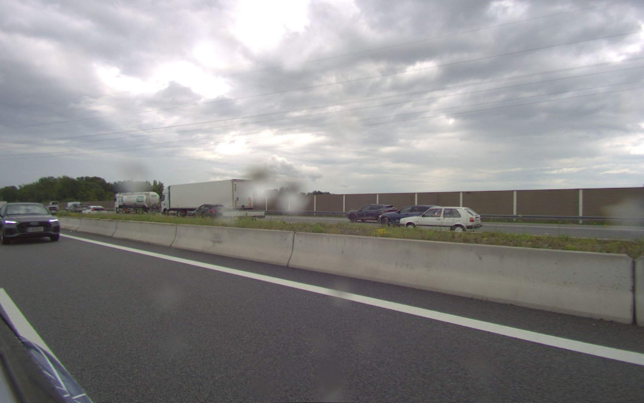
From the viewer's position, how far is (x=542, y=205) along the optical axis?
100ft

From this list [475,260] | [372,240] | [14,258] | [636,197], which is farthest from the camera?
[636,197]

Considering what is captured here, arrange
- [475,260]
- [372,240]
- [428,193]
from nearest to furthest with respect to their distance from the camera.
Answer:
[475,260], [372,240], [428,193]

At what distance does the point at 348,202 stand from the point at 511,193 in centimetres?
1886

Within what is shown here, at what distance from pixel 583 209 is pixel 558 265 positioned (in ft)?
102

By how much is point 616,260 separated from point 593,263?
0.23m

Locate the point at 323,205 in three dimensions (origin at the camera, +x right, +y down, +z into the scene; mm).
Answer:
(910, 705, 46816)

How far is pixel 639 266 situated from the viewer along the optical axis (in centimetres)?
409

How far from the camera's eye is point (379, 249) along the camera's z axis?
6.44 meters

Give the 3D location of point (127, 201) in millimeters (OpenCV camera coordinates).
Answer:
(-35415, 217, 62556)

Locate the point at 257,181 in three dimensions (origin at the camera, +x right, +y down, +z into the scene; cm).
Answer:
(-606, -191, 3414)

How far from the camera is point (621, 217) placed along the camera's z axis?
2560cm

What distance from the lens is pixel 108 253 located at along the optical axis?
1097 centimetres

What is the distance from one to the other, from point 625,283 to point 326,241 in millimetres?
4800

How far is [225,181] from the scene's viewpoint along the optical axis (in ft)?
111

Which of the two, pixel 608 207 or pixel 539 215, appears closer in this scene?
pixel 608 207

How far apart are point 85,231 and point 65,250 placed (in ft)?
26.6

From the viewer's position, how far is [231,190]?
33.1 m

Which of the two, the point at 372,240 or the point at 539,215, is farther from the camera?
the point at 539,215

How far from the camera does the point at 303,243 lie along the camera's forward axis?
7765 millimetres

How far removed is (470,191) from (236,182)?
2377cm

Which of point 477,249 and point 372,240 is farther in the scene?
point 372,240

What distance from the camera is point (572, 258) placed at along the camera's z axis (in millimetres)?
4513
